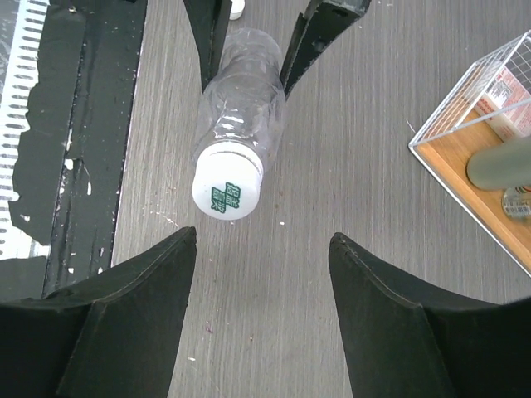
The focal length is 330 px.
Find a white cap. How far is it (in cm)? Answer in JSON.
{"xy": [229, 169], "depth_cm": 13.9}
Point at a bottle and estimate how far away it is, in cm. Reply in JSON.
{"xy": [242, 104], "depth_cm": 18.5}
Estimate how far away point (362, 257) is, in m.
0.108
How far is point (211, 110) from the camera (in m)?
0.194
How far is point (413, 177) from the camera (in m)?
0.458
